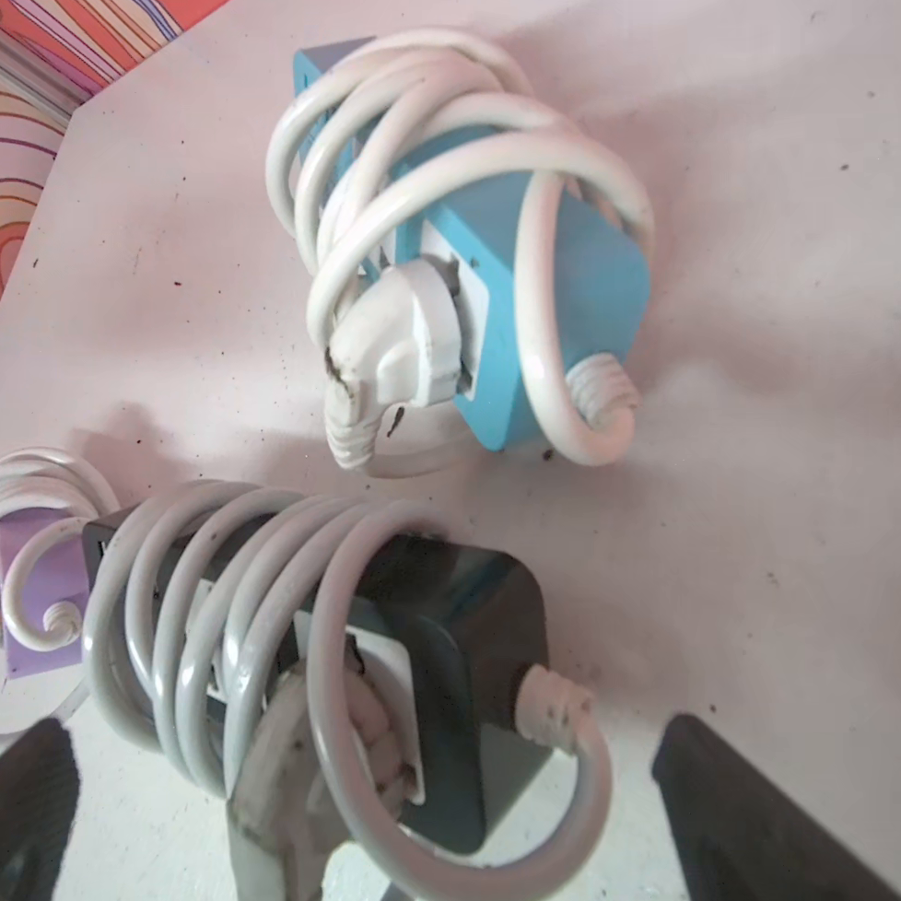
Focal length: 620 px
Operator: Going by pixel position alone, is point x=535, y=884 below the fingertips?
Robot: Yes.
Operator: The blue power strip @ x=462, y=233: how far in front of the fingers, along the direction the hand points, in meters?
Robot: About 0.079 m.
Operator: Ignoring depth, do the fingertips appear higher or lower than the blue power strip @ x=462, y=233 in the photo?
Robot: Lower.
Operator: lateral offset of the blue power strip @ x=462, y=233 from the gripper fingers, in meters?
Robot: 0.021 m right.
